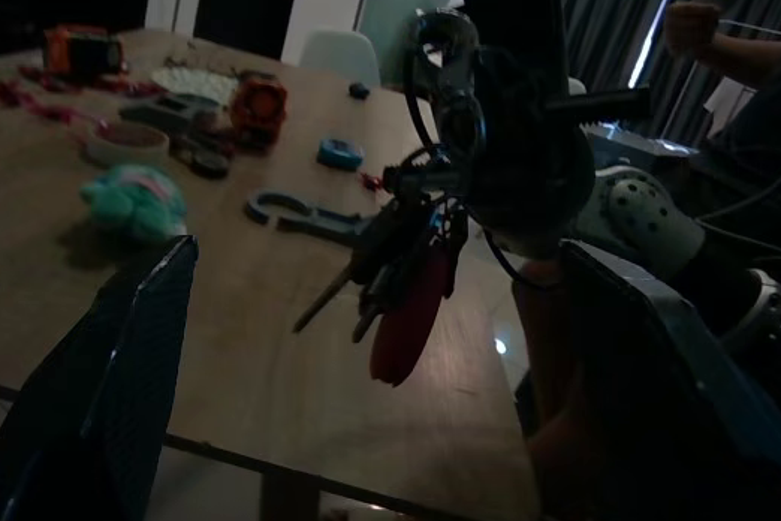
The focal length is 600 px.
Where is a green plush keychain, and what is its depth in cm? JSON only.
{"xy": [136, 201], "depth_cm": 44.3}
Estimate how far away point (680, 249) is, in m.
0.324
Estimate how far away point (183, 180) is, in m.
0.586
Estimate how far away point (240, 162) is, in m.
0.680
